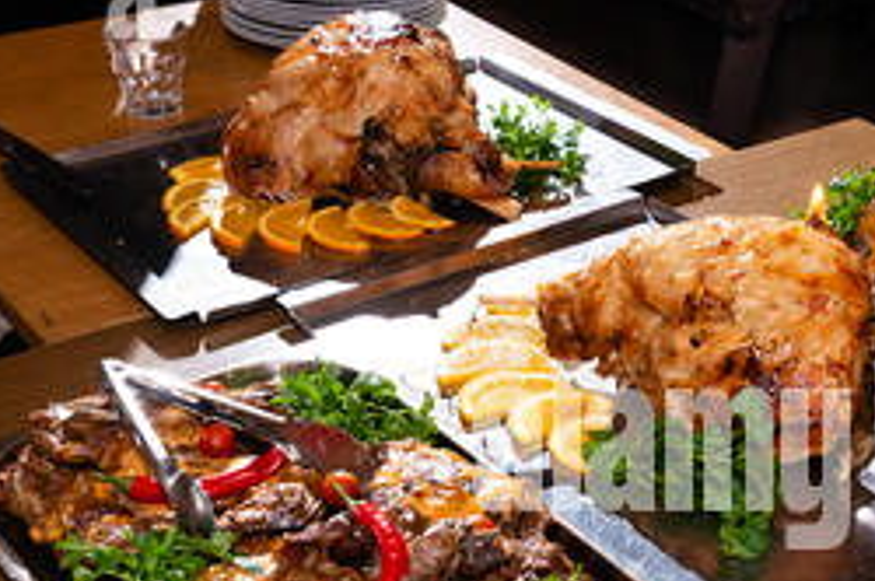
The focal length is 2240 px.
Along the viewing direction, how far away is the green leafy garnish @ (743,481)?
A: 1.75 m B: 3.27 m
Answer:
A
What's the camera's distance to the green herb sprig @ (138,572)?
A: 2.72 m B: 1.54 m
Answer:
B
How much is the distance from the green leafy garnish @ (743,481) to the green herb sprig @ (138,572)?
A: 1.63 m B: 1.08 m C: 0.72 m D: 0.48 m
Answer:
D
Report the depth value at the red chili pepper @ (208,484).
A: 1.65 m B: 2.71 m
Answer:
A
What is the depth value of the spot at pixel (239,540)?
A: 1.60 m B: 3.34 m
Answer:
A
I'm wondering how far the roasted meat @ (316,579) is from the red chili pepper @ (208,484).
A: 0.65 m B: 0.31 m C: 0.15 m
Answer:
C
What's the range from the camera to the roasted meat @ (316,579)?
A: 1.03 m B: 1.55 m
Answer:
B
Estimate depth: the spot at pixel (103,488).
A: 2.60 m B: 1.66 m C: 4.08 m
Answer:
B
